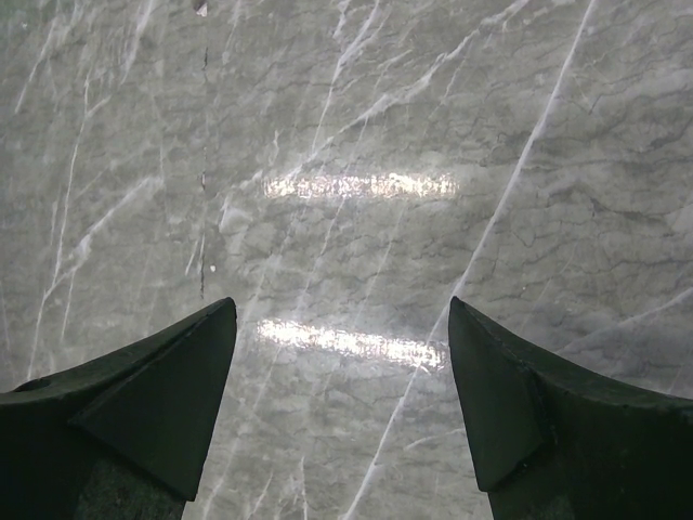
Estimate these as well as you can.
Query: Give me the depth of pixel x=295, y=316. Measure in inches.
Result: About 9.6 in.
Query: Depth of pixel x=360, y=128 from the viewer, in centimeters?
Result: About 22.3 cm.
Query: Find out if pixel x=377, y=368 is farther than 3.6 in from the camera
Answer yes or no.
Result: Yes.
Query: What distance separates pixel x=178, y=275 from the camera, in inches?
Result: About 10.9 in.
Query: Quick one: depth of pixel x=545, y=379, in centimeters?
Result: About 7.9 cm.
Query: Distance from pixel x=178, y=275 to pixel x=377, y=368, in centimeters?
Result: About 14.6 cm.
